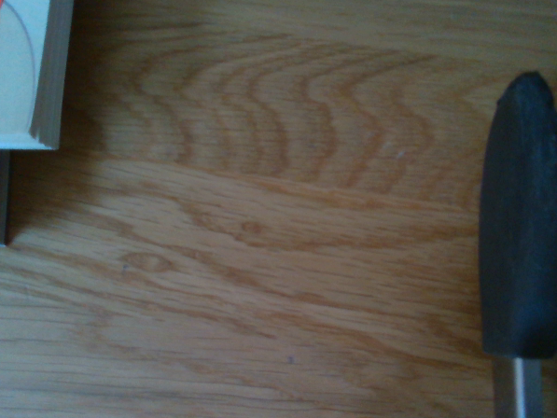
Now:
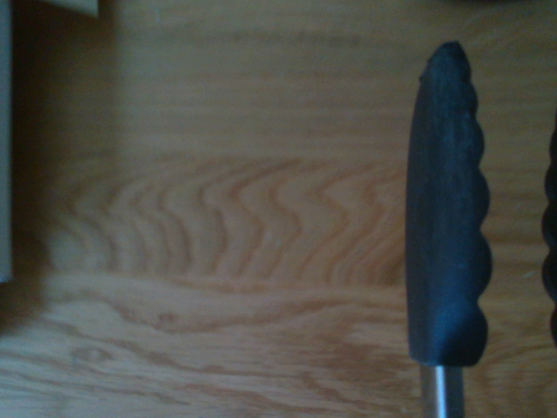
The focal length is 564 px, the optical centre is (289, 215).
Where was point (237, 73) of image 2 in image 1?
out of view
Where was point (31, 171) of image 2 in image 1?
[87, 30]
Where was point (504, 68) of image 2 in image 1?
out of view
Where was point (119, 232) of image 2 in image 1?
[197, 120]
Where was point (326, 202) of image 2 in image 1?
[466, 108]
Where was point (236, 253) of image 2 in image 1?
[344, 162]
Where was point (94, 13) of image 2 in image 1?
out of view
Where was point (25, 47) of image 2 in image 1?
out of view
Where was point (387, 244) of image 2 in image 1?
hidden
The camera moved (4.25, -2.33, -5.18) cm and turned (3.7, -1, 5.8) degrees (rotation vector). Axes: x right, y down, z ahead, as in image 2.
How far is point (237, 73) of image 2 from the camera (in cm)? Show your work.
Same point in image 1: out of view, so can't triangulate
Depth by eye ≈ 25.4 cm
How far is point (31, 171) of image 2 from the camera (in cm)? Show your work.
Same point in image 1: (87, 30)
Lens distortion: small
With the camera's turn undone = (87, 30) rotated by (-3.7, 1, -5.8) degrees = (86, 91)
Parallax in y = 91 − 171 = -80 px
Pixels from centre = 91 − 215 = -124 px
Depth = (focal length × move down − pixels from centre × move ahead) / parallax = (564 × (-2.33) − (-124) × (-5.18)) / (-80) = (-1314.12 − 642.32) / (-80) = -1956.44 / (-80) = 24.5 cm
